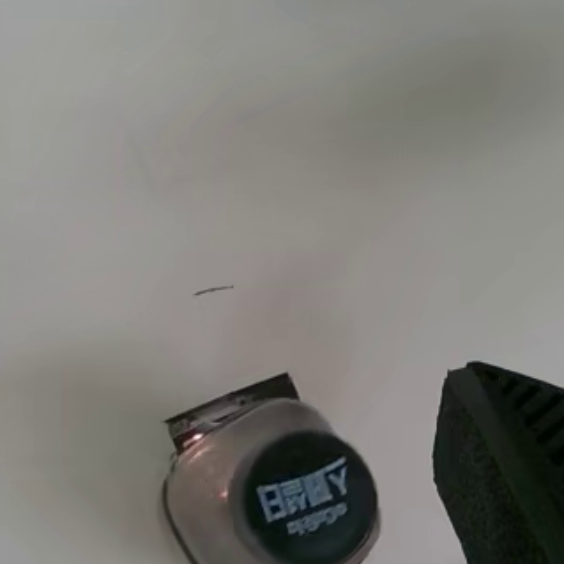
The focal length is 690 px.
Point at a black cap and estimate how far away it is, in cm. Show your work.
Position in the image: (310, 497)
Edges: (268, 446), (351, 553)
Apparent size = sqrt((351 - 268)**2 + (553 - 446)**2) = 135 px
Physical size ~ 3.7 cm
Distance from the camera = focal length * physical size / apparent size = 690 * 3.7 / 135 = 18.9 cm
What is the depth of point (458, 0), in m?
0.46
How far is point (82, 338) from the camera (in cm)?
35.7
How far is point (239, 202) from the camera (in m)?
0.39
